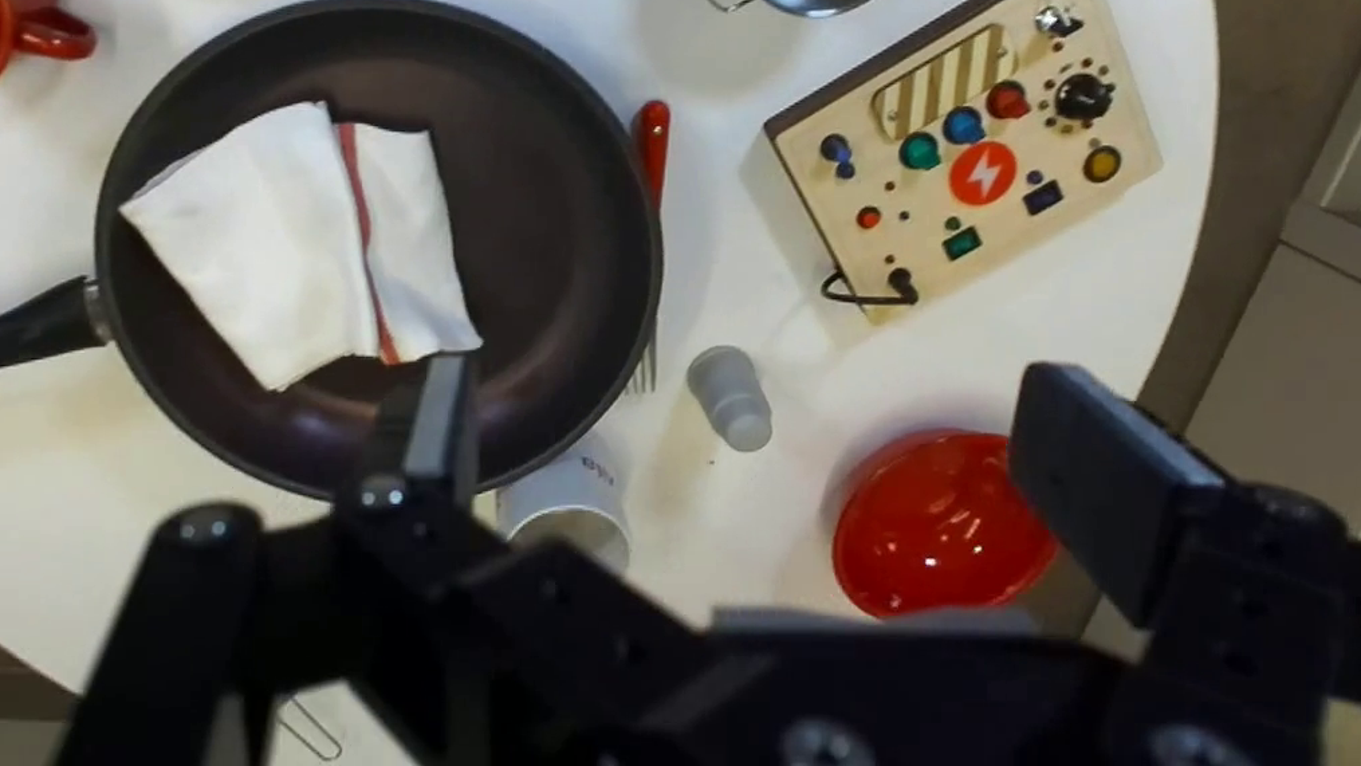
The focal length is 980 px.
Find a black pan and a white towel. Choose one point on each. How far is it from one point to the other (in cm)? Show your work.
Black pan: at (409, 63), depth ~ 54.8 cm
White towel: at (290, 220), depth ~ 55.2 cm
Gap in the image plane ~ 11.0 cm
Depth gap = 55.2 - 54.8 = 0.4 cm
Total distance = sqrt(gap in the image plane**2 + depth gap**2) = sqrt(11.0**2 + 0.4**2) = 11.0 cm
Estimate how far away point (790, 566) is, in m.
0.715
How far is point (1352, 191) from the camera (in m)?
1.371
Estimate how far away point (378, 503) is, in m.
0.111
